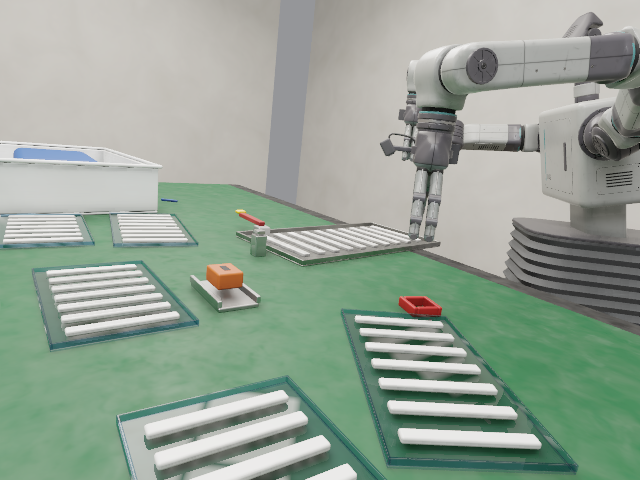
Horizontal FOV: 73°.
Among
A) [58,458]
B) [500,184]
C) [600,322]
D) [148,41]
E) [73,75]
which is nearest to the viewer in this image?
[58,458]

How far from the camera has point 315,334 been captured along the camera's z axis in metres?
0.628

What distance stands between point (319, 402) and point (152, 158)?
12.221ft

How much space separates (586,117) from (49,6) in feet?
11.779

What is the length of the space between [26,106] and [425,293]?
11.478 ft

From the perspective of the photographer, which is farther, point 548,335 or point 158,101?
point 158,101

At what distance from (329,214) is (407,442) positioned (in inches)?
155.97

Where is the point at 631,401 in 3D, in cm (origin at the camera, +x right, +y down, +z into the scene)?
(39.0, 20.2, 54.0)

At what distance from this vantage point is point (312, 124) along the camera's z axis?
177.95 inches

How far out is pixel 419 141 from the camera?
0.671 meters

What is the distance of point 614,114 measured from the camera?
922mm

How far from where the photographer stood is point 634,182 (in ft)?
3.636

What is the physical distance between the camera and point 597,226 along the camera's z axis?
1243 millimetres

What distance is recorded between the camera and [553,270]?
47.99 inches

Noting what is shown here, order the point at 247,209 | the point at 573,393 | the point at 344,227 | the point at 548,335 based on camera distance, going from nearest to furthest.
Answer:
the point at 573,393
the point at 548,335
the point at 344,227
the point at 247,209

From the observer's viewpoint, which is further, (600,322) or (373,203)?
(373,203)

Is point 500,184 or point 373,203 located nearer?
point 500,184

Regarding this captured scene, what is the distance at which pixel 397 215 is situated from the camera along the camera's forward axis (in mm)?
3571

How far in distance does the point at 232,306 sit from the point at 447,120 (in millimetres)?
436

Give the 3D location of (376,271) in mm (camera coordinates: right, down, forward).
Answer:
(127, 71, 974)

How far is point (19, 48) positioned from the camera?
10.110 feet

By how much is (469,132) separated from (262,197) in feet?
2.892

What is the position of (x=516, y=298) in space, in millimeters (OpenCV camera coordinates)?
(406, 121, 893)
